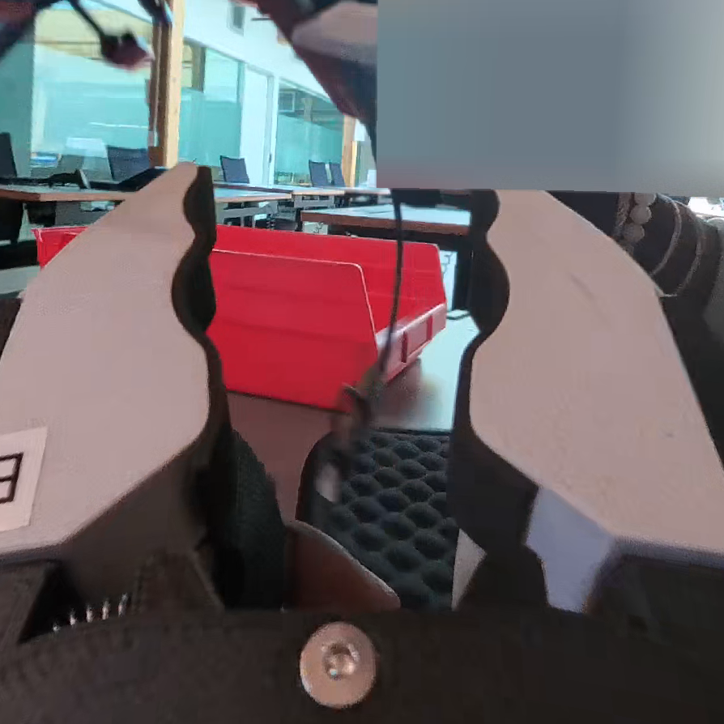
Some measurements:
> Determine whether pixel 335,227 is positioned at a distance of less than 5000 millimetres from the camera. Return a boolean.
True
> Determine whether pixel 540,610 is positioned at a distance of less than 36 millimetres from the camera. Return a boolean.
False
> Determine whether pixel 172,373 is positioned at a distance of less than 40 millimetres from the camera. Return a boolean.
False
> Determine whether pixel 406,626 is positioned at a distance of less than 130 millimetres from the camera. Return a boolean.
True
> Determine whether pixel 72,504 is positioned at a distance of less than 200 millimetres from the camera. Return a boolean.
True
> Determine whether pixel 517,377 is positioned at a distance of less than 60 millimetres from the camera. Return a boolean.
False
